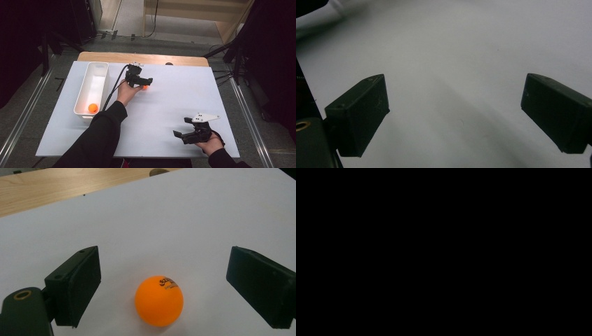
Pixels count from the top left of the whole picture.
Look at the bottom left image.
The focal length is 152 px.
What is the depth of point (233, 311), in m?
0.155
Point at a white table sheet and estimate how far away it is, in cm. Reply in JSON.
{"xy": [181, 217], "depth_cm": 20.8}
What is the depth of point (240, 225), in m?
0.220
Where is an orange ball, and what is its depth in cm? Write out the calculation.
Position in the image: (159, 300)
Endpoints: (158, 276), (158, 326)
Apparent span = 326 - 276 = 50 px
Physical span ≈ 3.9 cm
Distance = focal length * physical span / apparent span = 152 * 3.9 / 50 = 11.9 cm
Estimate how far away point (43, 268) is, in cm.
14.5
